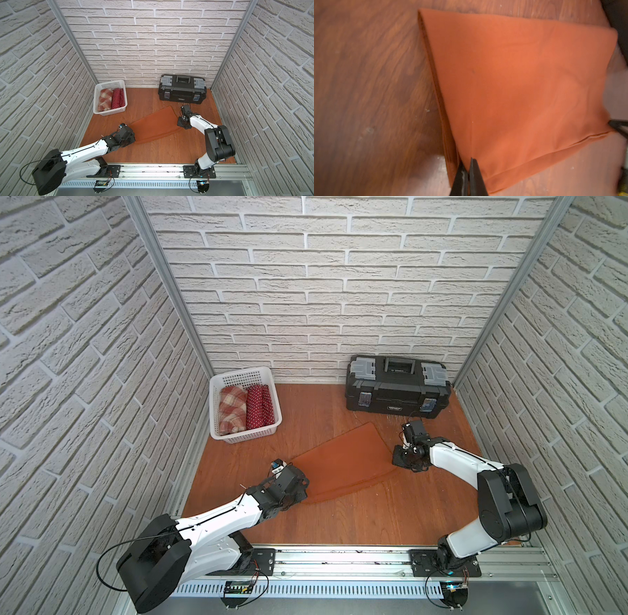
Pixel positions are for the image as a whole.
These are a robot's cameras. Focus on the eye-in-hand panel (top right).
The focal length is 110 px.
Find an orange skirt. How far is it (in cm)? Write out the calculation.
Location: (517, 84)
Edge pixels: (509, 186), (518, 18)
Size in the image = √((518 − 509)² + (186 − 18)²) = 168 px
Real size ≈ 19.9 cm
Depth = focal length × real size / size in the image = 110 × 19.9 / 168 = 13.0 cm
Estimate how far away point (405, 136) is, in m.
0.097
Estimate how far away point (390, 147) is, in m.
0.093
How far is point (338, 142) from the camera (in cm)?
7.9
